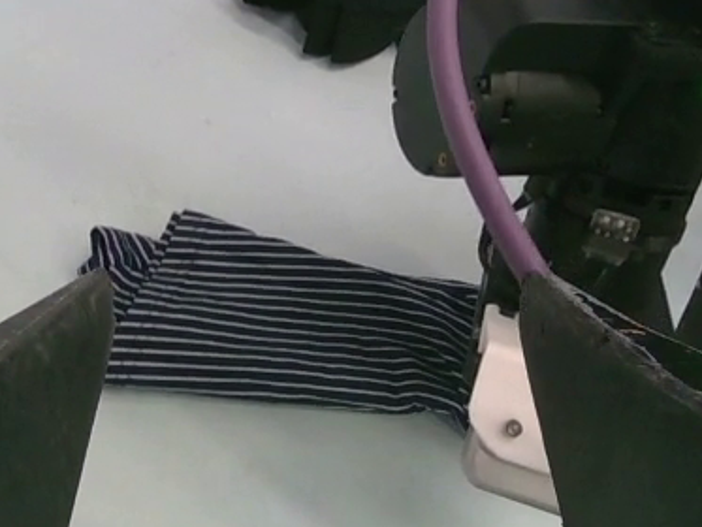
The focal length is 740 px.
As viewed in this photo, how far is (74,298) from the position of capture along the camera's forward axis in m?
0.128

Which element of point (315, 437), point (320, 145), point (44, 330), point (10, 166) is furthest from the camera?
point (320, 145)

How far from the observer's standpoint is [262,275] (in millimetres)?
411

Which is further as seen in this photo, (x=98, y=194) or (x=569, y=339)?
(x=98, y=194)

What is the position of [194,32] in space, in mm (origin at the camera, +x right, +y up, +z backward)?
(-120, 178, -550)

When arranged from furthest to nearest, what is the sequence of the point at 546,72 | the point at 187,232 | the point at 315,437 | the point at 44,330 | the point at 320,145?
1. the point at 320,145
2. the point at 187,232
3. the point at 315,437
4. the point at 546,72
5. the point at 44,330

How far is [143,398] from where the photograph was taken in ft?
1.239

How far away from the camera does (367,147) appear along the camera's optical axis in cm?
50.7

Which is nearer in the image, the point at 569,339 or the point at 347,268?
the point at 569,339

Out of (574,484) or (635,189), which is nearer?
(574,484)

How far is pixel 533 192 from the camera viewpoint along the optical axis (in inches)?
11.57

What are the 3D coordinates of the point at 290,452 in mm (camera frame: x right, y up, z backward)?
(-30, -94, -374)

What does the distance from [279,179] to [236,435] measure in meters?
0.175

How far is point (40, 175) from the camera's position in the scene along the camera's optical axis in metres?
0.448

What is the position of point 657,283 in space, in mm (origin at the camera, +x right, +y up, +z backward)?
(120, -7, -292)

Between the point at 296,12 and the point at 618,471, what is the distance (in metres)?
0.518

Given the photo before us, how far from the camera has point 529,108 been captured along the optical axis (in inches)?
8.56

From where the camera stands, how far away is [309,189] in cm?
47.7

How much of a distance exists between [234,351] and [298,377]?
0.036 meters

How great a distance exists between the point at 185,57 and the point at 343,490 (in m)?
0.333

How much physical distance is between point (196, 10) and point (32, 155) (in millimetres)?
190

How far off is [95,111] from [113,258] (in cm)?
13.2

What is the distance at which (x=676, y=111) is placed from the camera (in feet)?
0.791
